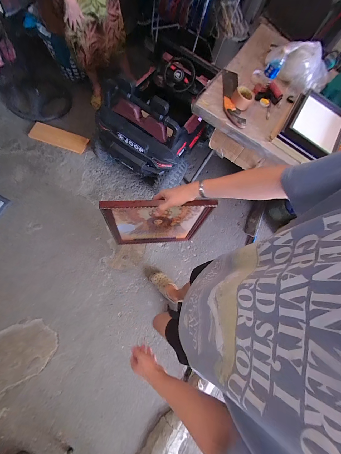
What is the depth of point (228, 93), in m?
0.90
